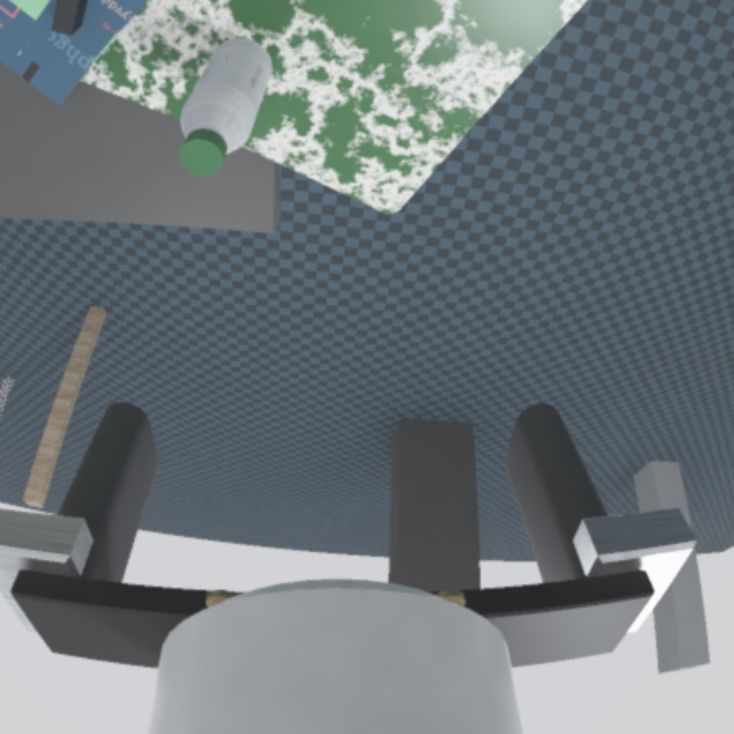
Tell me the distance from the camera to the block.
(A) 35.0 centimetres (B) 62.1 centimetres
(A)
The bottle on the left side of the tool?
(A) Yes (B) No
(A)
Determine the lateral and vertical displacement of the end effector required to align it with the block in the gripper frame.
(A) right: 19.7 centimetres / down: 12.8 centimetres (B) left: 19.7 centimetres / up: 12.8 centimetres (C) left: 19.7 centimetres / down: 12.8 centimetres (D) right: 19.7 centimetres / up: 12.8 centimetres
(B)
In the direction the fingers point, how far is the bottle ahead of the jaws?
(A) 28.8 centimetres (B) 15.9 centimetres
(A)
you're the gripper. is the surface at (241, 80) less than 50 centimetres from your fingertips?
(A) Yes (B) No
(A)
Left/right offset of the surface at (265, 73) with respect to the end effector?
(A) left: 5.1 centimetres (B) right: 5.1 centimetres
(A)
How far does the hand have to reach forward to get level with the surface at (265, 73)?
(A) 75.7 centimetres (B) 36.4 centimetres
(B)
